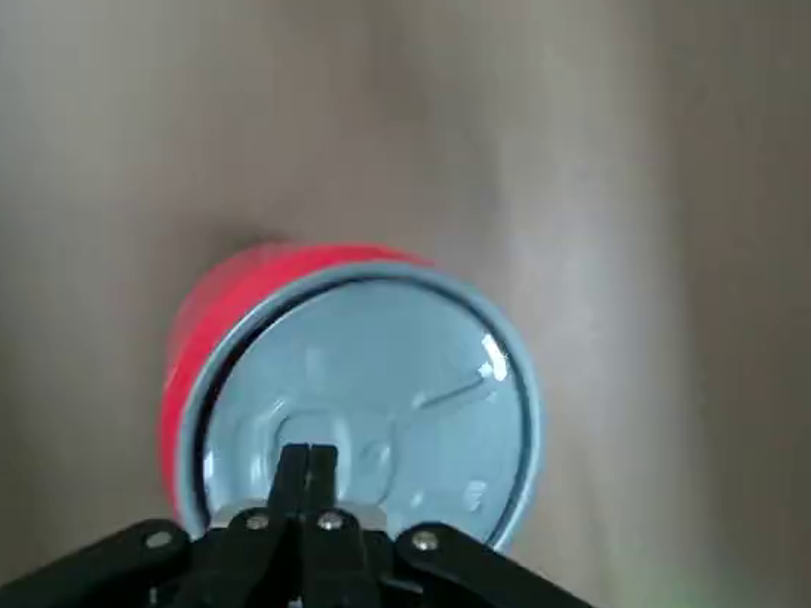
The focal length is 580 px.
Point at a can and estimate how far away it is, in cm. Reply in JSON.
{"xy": [358, 349], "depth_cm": 24.0}
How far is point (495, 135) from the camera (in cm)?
48.2
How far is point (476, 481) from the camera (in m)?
0.26
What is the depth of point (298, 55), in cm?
43.5
